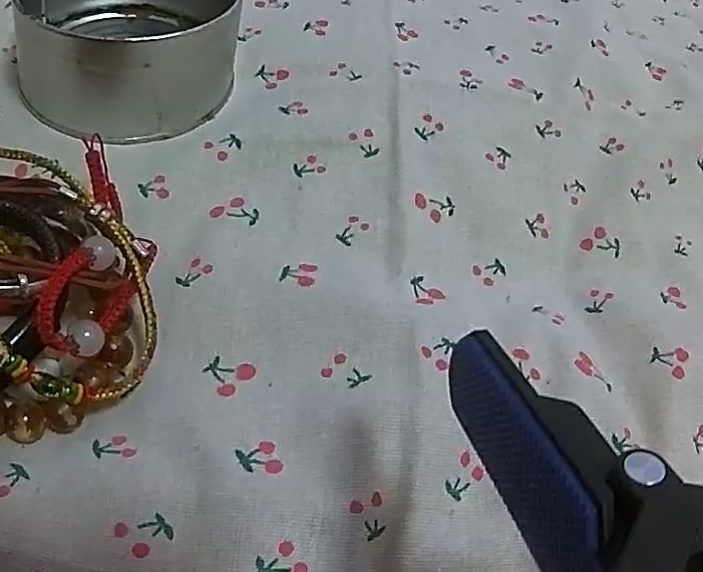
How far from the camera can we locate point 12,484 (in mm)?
138

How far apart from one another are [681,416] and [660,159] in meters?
0.14

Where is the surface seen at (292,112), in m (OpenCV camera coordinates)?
(-0.024, -0.071, 0.247)

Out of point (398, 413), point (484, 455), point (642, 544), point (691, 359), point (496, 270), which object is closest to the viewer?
point (642, 544)

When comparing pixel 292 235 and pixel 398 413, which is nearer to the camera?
pixel 398 413

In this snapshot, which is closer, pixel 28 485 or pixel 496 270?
pixel 28 485

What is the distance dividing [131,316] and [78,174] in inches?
2.89

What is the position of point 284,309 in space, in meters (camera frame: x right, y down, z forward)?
(-0.021, 0.007, 0.196)

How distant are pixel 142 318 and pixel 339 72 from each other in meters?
0.15

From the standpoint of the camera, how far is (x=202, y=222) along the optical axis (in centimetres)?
21.5

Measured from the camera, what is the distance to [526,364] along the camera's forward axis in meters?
0.19

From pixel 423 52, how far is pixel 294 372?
17.9 cm

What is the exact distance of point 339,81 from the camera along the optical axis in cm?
26.2

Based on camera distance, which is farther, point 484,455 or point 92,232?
point 92,232

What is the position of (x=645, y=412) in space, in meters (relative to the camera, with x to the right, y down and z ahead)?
(0.098, 0.044, 0.185)

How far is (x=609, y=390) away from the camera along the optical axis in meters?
0.19

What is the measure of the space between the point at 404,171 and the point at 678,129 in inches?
6.43

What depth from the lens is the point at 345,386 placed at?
0.17m

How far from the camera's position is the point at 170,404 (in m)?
0.17

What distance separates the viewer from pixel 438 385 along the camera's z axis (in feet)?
0.58

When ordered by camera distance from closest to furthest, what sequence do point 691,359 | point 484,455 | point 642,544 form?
point 642,544, point 484,455, point 691,359

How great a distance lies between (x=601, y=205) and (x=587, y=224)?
0.53 inches

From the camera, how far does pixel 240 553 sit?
5.45 inches
